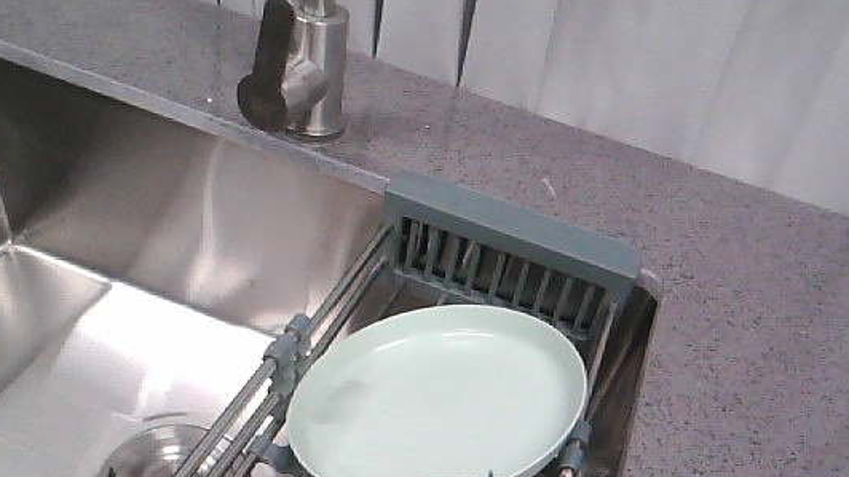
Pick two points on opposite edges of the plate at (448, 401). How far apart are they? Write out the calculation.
Actual span: about 17.8 cm
Edges: (289, 439), (584, 370)
Apparent span = sqrt((584 - 289)^2 + (439 - 370)^2) = 303 px
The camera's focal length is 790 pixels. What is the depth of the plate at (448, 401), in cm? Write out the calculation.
Distance = focal length * actual span / apparent span = 790 * 17.8 / 303 = 46.4 cm
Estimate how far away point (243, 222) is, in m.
0.641
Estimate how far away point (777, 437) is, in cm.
46.4
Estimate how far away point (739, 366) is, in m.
0.506
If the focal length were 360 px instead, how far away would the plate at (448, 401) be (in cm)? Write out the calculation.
Distance = focal length * actual span / apparent span = 360 * 17.8 / 303 = 21.1 cm
